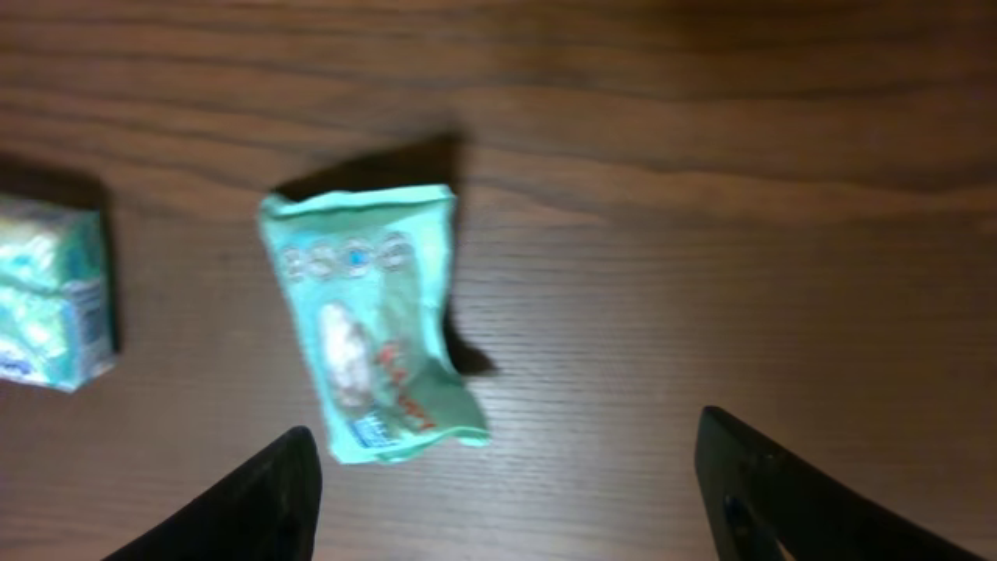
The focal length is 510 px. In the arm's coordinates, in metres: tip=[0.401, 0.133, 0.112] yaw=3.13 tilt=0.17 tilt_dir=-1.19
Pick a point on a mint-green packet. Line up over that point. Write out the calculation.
Mint-green packet: pixel (56, 348)
Going straight down, the gripper lands at: (514, 284)
Offset right in the picture ≈ -0.187 m
Offset up in the picture ≈ -0.024 m
Picture right, in the arm's axes = (cos(yaw), sin(yaw)) = (cos(3.13), sin(3.13)) = (-1.000, 0.012)
Picture up, in the arm's axes = (-sin(yaw), cos(yaw)) = (-0.012, -1.000)
Move = offset right × picture right + offset up × picture up = -0.187 × (-1.000, 0.012) + (-0.024) × (-0.012, -1.000) = (0.187, 0.022) m
Target = tip + move = (0.401, 0.133) + (0.187, 0.022) = (0.588, 0.155) m
Length of the move = √(0.187² + 0.022²) = 0.188 m
Already lined up (within 0.02 m)? 0.188 ≥ 0.02, so no
